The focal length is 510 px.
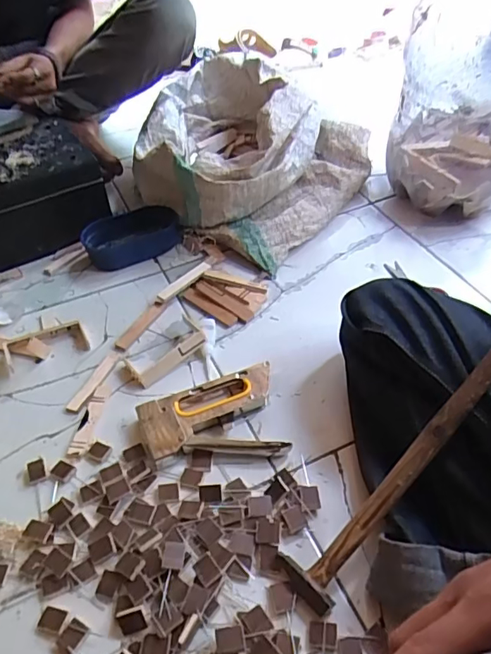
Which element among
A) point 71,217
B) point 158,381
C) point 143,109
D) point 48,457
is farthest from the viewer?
point 143,109

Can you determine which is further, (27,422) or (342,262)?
(342,262)

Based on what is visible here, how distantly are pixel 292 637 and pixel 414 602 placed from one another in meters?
0.11

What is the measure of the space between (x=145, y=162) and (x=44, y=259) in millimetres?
228

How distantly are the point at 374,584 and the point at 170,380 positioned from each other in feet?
1.10

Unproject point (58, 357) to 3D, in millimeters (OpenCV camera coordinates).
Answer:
(-252, 41, 688)

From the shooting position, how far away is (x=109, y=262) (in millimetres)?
801

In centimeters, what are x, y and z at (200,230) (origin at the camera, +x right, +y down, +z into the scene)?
(-7.3, -15.8, 83.7)

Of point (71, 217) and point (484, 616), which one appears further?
point (71, 217)

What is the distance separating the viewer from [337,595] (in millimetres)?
468

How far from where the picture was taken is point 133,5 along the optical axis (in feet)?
2.85

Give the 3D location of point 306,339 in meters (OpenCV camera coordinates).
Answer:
(0.083, 0.018, 0.691)

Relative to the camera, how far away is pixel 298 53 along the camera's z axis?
1462mm

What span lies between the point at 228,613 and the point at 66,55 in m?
0.92

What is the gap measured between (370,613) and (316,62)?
1.45 meters

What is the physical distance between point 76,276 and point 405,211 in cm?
57.1

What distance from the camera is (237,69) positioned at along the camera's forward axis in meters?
1.01

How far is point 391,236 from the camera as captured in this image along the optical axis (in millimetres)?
853

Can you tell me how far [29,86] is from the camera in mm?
799

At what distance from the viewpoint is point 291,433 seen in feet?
1.95

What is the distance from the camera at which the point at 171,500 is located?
1.765ft

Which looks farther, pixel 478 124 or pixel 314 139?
pixel 314 139

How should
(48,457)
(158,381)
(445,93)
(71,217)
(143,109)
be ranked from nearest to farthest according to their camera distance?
(48,457) → (158,381) → (445,93) → (71,217) → (143,109)
